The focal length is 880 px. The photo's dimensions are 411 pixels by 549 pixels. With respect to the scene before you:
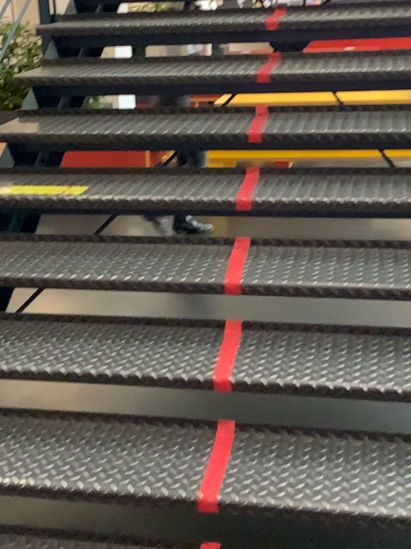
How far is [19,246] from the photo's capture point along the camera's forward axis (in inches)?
118

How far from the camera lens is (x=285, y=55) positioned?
3.37 metres

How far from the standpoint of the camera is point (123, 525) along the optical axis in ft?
7.97

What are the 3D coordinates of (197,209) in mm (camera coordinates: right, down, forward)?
(-25, -222, 2990)

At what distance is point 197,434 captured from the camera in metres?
2.49

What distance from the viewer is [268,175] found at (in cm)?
304

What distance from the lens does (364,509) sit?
2.07m

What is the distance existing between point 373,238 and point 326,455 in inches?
29.9

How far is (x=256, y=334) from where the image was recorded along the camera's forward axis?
259 centimetres

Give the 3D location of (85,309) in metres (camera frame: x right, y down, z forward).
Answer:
(-0.38, 0.11, 2.79)

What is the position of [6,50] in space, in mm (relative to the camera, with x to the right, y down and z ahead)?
(-805, -901, 3497)

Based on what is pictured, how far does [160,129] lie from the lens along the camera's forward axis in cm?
326

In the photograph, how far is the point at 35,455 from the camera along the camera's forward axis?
237 centimetres
